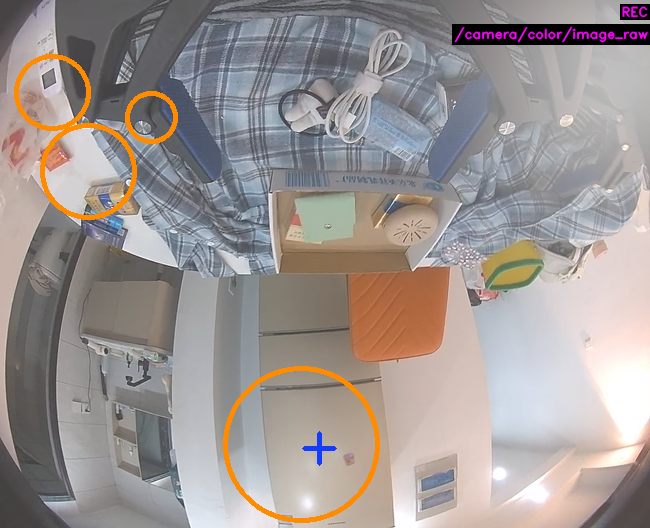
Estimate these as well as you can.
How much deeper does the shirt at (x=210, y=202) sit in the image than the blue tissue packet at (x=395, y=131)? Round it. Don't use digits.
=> Nine centimetres.
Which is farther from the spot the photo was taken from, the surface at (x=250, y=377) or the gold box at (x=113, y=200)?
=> The surface at (x=250, y=377).
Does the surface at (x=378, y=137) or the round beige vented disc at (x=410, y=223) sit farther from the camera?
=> The round beige vented disc at (x=410, y=223).
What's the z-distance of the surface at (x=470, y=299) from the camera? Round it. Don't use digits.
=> Two hundred sixty-three centimetres.
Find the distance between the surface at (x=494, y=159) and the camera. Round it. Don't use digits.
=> Twenty-four centimetres.
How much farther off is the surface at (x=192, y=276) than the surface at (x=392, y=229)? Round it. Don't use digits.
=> Ninety-two centimetres.
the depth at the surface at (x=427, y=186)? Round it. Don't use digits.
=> Twenty-nine centimetres.
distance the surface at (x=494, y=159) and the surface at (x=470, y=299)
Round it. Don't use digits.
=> Two hundred ninety-three centimetres.
